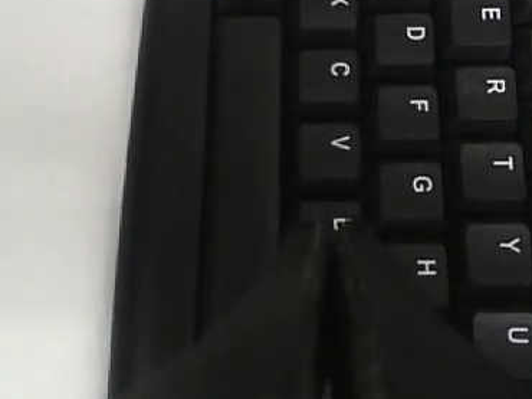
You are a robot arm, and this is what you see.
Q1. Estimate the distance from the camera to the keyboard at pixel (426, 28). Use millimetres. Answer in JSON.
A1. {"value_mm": 175}

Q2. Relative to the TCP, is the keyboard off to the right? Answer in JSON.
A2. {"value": true}

